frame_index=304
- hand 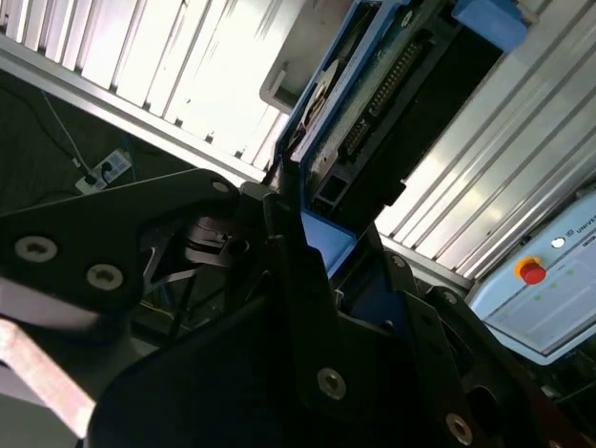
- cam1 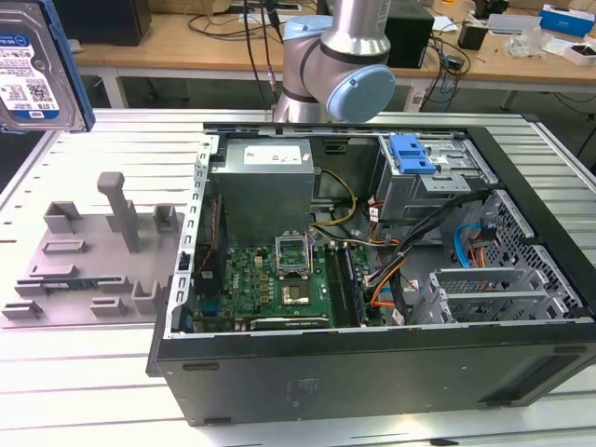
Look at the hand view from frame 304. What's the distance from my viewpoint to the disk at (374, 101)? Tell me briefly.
I'd say 11.4 cm.

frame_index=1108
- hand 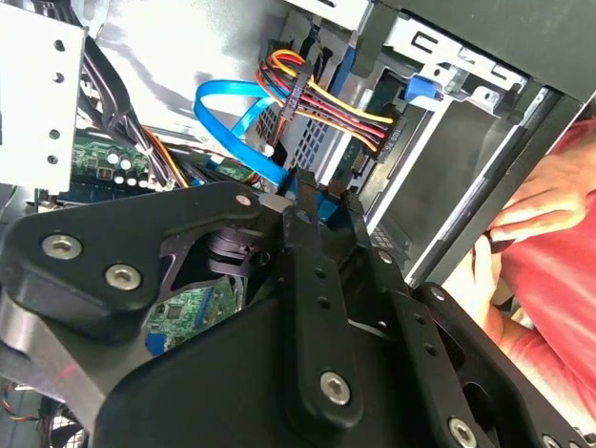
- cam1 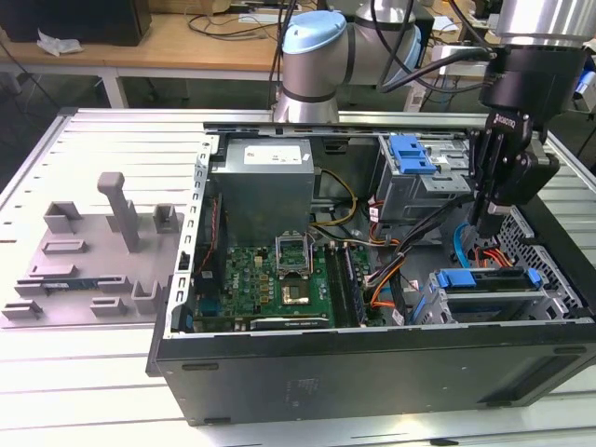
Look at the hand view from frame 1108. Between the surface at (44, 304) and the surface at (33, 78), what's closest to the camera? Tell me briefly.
The surface at (44, 304) is closer.

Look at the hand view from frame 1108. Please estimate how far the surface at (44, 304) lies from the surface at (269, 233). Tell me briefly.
About 6.4 cm.

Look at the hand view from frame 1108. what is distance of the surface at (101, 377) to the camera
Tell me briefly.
That's 6.0 cm.

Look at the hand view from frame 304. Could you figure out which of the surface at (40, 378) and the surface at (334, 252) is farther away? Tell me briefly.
I think the surface at (334, 252).

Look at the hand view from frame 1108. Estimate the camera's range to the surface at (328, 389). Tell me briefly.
I'd say 6.2 cm.

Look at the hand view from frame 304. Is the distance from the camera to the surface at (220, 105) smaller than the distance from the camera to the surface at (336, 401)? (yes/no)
No.

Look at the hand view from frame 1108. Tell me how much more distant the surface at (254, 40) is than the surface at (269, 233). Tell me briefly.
Just about 16.9 cm.

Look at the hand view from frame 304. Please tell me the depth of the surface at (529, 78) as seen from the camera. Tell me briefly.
The surface at (529, 78) sits about 42.7 cm away.

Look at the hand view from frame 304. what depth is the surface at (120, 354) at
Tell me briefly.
6.5 cm, roughly.

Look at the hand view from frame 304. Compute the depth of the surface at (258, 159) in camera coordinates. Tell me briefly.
47.7 cm.

